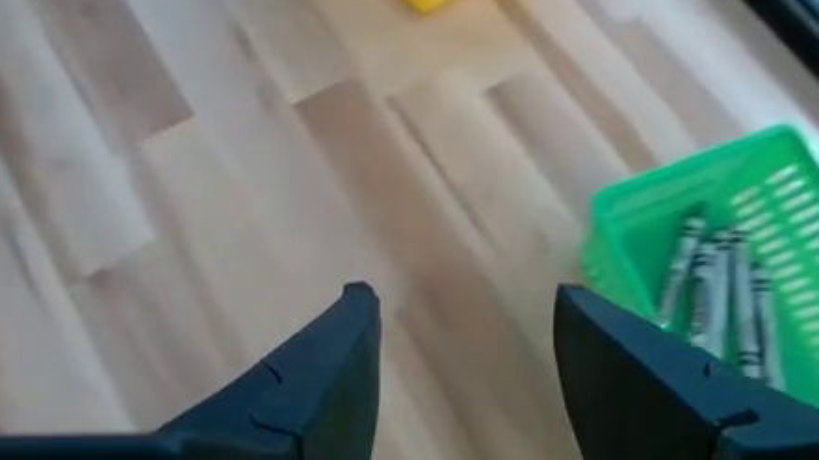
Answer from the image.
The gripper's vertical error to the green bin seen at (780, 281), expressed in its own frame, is 0.08 meters down.
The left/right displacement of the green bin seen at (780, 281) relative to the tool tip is 0.17 meters to the right.
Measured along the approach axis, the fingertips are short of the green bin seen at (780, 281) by 0.17 meters.
